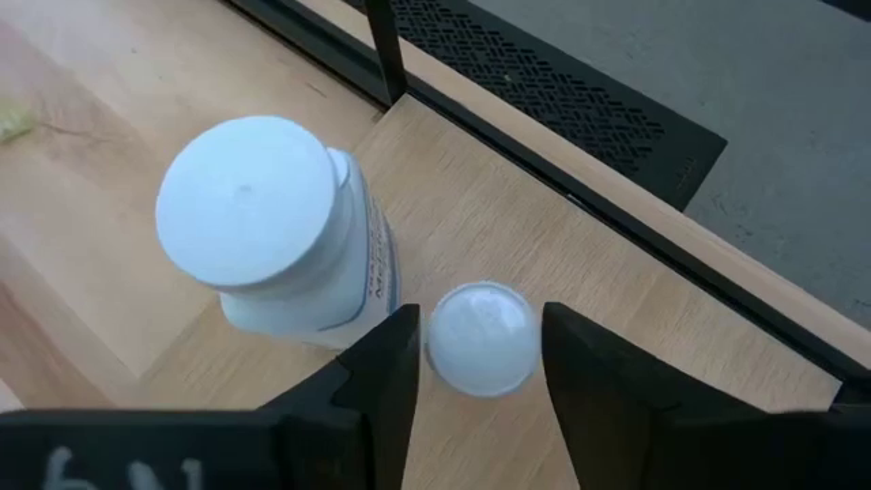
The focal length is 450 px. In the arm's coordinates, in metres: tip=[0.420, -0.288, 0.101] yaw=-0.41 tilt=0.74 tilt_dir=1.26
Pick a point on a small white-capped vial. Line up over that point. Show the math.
Small white-capped vial: at (482, 338)
Spot straight below the gripper: (485, 321)
Gap right in the image ~ -0.001 m
Gap up in the image ~ -0.006 m
Image right, in the arm's axes = (cos(yaw), sin(yaw)) = (cos(-0.41), sin(-0.41)) = (0.917, -0.399)
Image up, in the arm's axes = (-sin(yaw), cos(yaw)) = (0.399, 0.917)
Move = gap right * image right + gap up * image up = -0.001 * (0.917, -0.399) + (-0.006) * (0.399, 0.917) = (-0.003, -0.005) m
Goal = tip + move = (0.420, -0.288) + (-0.003, -0.005) = (0.417, -0.293) m
Length of the move = sqrt((-0.003)**2 + (-0.005)**2) = 0.006 m
Lined up before moving (within 0.02 m)? 0.006 < 0.02, so yes
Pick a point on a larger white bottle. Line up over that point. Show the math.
Larger white bottle: at (279, 223)
Spot straight below the gripper: (485, 321)
Gap right in the image ~ -0.041 m
Gap up in the image ~ 0.014 m
Image right, in the arm's axes = (cos(yaw), sin(yaw)) = (cos(-0.41), sin(-0.41)) = (0.917, -0.399)
Image up, in the arm's axes = (-sin(yaw), cos(yaw)) = (0.399, 0.917)
Move = gap right * image right + gap up * image up = -0.041 * (0.917, -0.399) + 0.014 * (0.399, 0.917) = (-0.032, 0.029) m
Goal = tip + move = (0.420, -0.288) + (-0.032, 0.029) = (0.388, -0.259) m
Length of the move = sqrt((-0.032)**2 + 0.029**2) = 0.043 m
Lined up before moving (within 0.02 m)? 0.043 >= 0.02, so no
